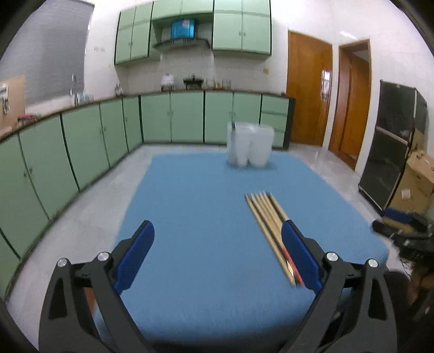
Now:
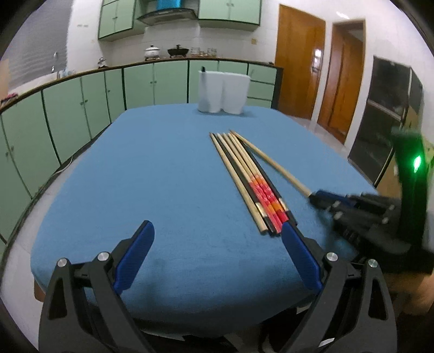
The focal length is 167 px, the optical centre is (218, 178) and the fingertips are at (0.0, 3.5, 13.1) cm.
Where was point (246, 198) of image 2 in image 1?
[280, 258]
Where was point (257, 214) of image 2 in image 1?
[288, 270]
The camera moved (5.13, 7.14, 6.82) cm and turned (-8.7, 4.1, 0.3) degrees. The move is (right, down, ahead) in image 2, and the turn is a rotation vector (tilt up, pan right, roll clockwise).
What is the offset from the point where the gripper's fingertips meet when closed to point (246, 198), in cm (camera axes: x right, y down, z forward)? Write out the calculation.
Match in image 1: (280, 258)
Lens distortion: too large to triangulate
Estimated depth ≈ 18.9 cm
Right of the camera = (x - centre x) * depth / focal length = (246 - 218) * 18.9 / 167 = 3.2 cm
Down from the camera = (y - centre y) * depth / focal length = (198 - 178) * 18.9 / 167 = 2.3 cm
Offset = (right, down, depth) - fingertips = (3.2, 2.3, 18.9) - (0.0, 3.5, 13.1) = (3.2, -1.2, 5.8) cm
Between the fingers? no
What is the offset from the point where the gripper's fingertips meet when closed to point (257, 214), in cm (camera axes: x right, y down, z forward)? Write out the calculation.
Match in image 1: (288, 270)
Lens distortion: too large to triangulate
Estimated depth ≈ 17.0 cm
Right of the camera ≈ 4.2 cm
Down from the camera ≈ 3.8 cm
Offset = (right, down, depth) - fingertips = (4.2, 3.8, 17.0) - (0.0, 3.5, 13.1) = (4.2, 0.3, 3.9) cm
Between the fingers? no
